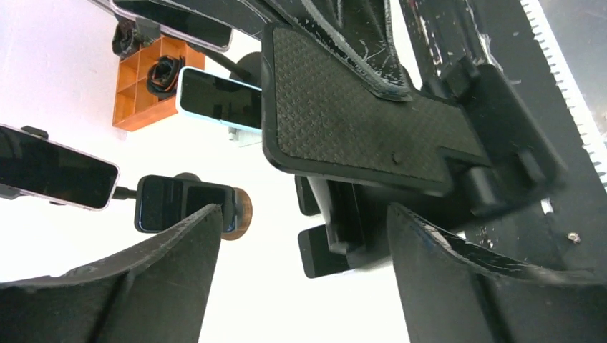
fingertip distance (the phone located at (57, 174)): 0.41 metres.
